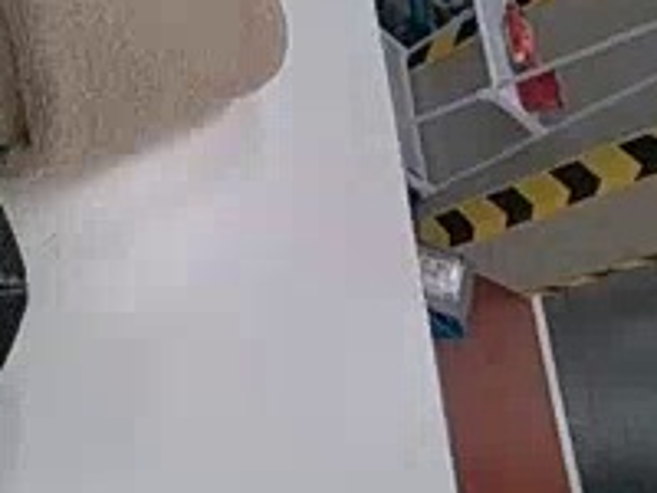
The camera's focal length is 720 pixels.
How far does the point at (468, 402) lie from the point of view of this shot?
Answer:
around 2.29 metres
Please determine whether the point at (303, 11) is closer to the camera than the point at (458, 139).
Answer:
yes
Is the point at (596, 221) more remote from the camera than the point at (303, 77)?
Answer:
yes
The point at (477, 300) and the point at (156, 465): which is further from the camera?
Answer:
the point at (477, 300)
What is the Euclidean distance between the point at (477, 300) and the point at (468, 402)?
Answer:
around 0.43 metres
